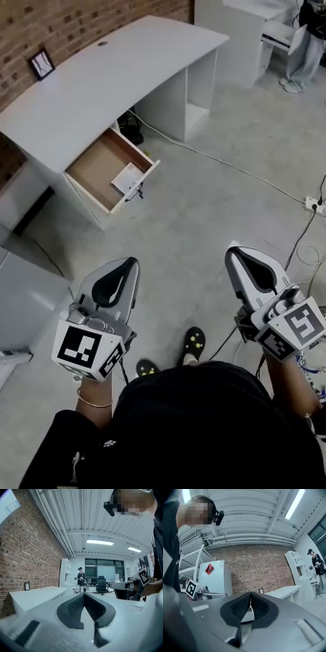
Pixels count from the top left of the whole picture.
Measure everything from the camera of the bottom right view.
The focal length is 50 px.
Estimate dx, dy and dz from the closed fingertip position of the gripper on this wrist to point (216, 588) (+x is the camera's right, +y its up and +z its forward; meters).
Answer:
(-0.429, -0.216, 0.568)

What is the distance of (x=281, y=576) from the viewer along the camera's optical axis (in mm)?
1325

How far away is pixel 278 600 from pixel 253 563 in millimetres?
1463

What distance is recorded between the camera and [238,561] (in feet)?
4.914

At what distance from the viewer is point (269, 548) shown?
168.5 cm

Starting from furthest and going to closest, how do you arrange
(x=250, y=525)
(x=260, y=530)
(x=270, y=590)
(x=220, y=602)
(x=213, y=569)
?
(x=260, y=530), (x=250, y=525), (x=270, y=590), (x=213, y=569), (x=220, y=602)

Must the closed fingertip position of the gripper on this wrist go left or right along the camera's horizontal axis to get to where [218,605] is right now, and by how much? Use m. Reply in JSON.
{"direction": "left", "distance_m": 0.044}

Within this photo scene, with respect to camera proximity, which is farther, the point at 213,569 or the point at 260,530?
the point at 260,530

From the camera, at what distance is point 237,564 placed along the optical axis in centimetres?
147.6

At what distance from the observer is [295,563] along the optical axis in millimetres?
1125

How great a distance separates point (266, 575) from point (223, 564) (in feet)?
3.892

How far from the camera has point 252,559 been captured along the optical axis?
151.6 centimetres

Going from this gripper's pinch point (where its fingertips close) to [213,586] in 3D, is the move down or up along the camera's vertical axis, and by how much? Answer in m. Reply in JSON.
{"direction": "down", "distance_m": 0.202}

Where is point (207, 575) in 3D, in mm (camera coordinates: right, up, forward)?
(-614, -85, 729)

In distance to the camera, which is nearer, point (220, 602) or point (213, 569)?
point (220, 602)

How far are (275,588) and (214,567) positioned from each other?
1.617m

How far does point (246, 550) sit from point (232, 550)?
1.590ft

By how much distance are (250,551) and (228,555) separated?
791 millimetres

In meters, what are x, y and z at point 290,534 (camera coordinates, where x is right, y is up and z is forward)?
(2.312, 1.862, 1.437)

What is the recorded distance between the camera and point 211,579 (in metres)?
0.713

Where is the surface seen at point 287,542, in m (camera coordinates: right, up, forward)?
(2.163, 1.425, 1.655)

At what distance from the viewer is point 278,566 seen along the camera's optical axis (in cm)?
144.4

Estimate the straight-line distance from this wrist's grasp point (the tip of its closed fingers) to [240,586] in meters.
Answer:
1.234

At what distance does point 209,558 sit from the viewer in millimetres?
1208

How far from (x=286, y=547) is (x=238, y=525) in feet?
8.134

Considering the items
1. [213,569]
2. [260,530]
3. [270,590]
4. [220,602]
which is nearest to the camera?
[220,602]

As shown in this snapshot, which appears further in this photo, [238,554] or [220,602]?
[238,554]
